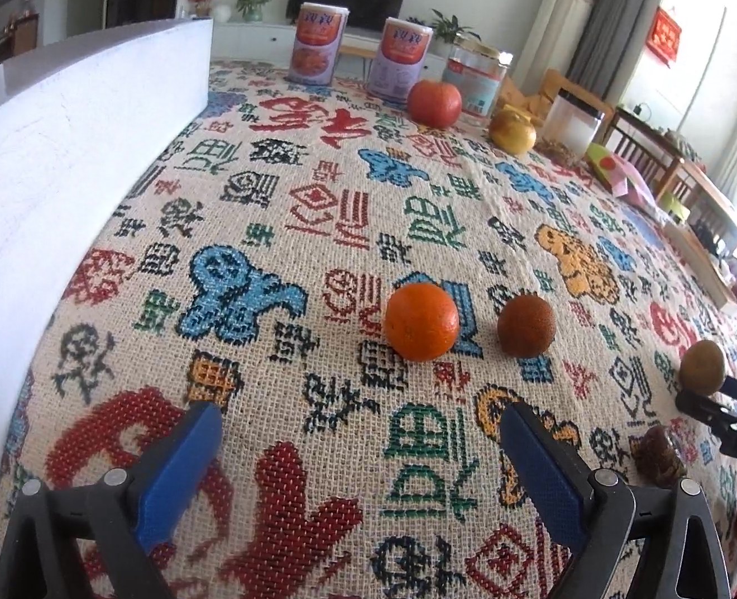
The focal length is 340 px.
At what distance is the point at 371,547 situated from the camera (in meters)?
0.095

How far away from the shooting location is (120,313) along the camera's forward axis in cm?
12.6

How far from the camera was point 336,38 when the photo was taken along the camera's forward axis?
1.180 feet

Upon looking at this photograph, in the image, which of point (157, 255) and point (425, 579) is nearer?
point (425, 579)

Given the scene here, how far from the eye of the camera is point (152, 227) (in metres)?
0.165

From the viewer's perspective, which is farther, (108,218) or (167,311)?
(108,218)

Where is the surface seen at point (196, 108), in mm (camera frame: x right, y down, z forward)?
(-162, -183, 263)

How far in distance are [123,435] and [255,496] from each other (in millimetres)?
54

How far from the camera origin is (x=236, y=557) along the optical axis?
0.267 feet

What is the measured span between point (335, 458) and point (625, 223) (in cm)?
49.9

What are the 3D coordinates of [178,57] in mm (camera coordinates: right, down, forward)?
(-144, -187, 186)

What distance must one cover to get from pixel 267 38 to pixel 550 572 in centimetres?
297.4

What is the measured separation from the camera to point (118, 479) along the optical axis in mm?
58

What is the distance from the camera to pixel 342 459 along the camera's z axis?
114 mm

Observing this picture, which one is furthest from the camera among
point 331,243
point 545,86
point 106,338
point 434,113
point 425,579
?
point 545,86

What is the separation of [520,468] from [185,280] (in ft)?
0.520

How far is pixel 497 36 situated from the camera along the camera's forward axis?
207.6 cm

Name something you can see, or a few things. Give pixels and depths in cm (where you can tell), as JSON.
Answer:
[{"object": "white board", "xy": [30, 205]}, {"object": "brown round fruit", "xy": [525, 325], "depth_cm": 15.2}, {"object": "brown-green fruit", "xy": [701, 368]}]
